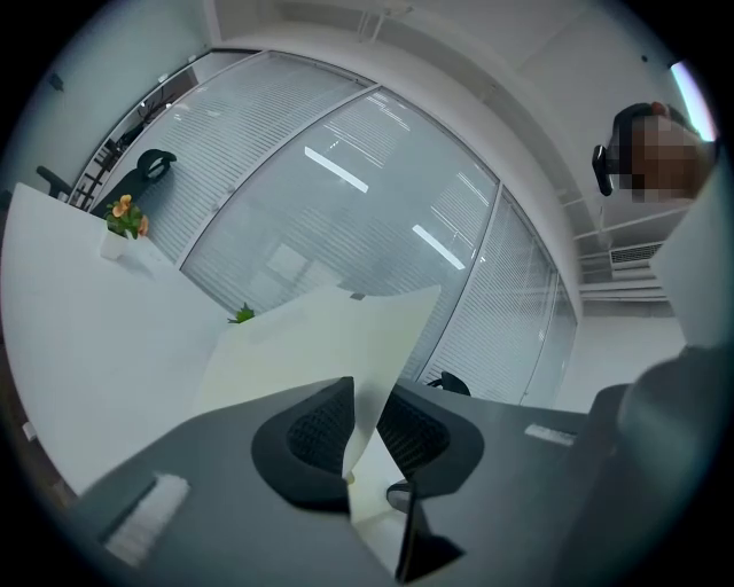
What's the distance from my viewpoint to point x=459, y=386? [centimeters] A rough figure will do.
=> 58 centimetres
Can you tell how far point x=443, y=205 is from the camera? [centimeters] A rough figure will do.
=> 77 centimetres
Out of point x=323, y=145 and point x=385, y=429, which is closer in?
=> point x=385, y=429
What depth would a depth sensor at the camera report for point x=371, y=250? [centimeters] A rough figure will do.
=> 66 centimetres
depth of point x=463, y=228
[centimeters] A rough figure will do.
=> 80 centimetres
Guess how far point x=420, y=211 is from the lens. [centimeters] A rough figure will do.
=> 73 centimetres
